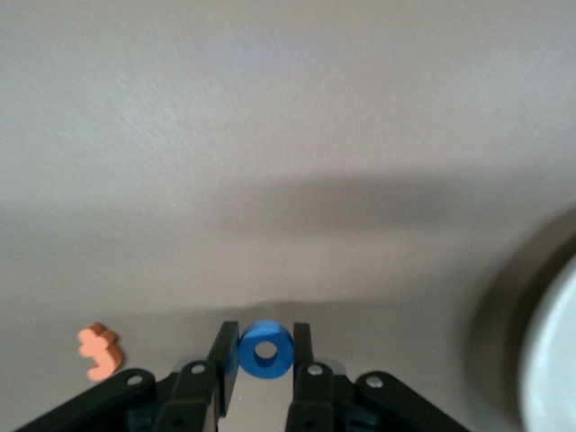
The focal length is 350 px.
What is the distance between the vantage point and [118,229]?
0.612 feet

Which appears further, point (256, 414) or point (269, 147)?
point (256, 414)

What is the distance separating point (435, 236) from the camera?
0.604 ft

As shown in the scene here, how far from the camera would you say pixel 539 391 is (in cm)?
18.4

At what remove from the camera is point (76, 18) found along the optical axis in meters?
0.170

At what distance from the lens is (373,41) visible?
0.555 ft

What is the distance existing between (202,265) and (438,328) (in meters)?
0.134

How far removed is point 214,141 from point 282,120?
0.036 m

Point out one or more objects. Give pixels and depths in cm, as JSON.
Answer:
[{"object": "beige plate", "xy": [559, 360], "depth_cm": 18.5}]

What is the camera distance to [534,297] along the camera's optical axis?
187mm

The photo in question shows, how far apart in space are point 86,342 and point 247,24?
7.37 inches

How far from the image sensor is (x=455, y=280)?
7.38 inches

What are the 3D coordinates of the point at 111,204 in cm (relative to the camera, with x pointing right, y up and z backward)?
(-9.5, 0.7, -18.4)

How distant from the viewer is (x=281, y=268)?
0.618ft

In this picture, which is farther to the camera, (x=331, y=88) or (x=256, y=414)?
(x=256, y=414)

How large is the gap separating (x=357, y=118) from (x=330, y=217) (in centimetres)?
5.2

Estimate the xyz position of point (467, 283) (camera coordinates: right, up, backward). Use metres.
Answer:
(0.096, -0.036, -0.188)
